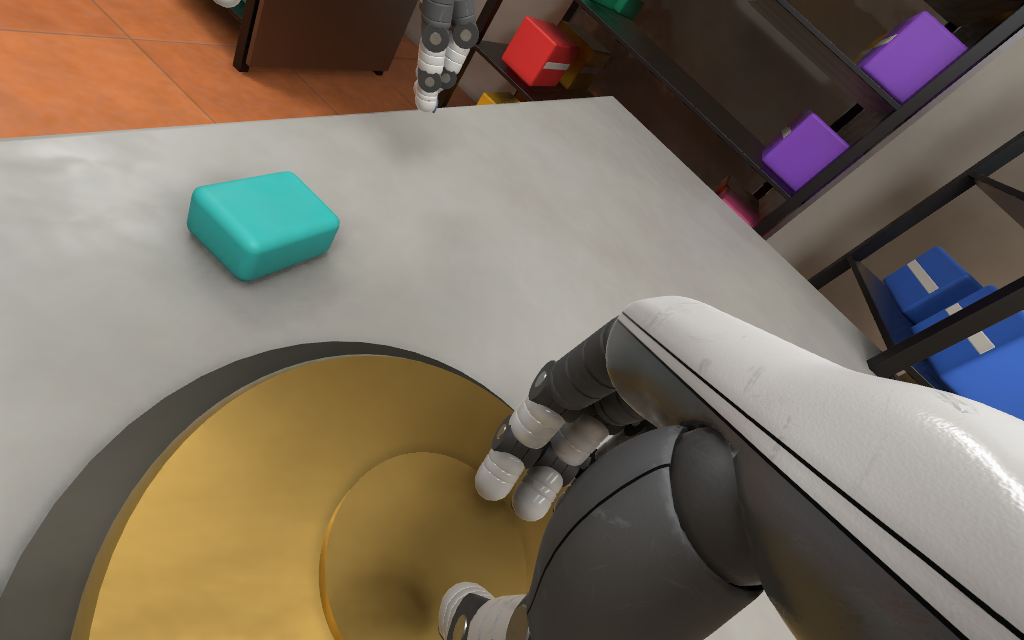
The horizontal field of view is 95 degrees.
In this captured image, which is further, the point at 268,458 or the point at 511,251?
the point at 511,251

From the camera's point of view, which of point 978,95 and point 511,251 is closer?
point 511,251

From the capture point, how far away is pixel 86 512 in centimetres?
19.9

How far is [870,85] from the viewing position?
1547 mm

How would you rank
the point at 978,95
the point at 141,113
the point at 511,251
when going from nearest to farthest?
the point at 511,251
the point at 141,113
the point at 978,95

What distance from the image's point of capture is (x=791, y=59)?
2.381 meters

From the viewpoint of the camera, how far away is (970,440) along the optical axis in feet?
0.215

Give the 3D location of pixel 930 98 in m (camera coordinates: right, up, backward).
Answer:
(1.334, 0.706, -1.495)

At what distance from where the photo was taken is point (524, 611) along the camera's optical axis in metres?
0.126

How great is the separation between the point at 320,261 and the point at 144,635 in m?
0.256

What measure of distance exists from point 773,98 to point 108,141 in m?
2.915

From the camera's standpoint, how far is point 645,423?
230 mm

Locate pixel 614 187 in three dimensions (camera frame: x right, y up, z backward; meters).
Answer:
(0.193, 0.249, -0.883)

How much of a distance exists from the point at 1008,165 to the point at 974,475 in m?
3.187

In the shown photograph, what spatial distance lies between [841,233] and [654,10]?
159.6 centimetres

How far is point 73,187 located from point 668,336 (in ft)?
1.197

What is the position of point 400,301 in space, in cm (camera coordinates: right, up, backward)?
(-9.3, 1.5, -39.0)

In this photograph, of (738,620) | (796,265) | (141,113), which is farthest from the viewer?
(796,265)

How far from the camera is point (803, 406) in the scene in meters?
0.085

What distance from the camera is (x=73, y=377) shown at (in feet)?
0.762

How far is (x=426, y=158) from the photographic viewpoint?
1.823 feet

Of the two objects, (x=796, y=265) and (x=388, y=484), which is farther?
(x=796, y=265)

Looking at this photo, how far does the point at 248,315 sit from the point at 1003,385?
1522 mm
